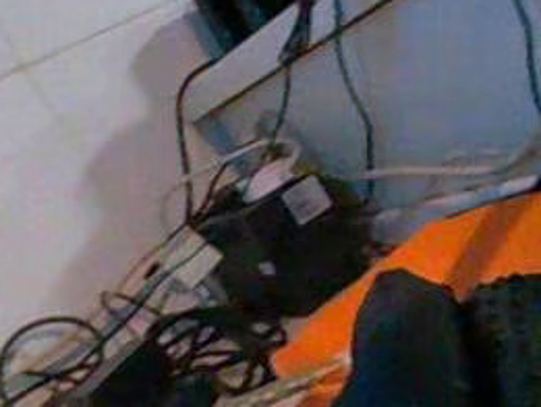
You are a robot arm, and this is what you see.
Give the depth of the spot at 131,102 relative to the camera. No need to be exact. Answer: 931 mm
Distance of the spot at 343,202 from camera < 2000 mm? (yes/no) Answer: yes
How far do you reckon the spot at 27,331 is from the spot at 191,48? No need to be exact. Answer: 349 mm
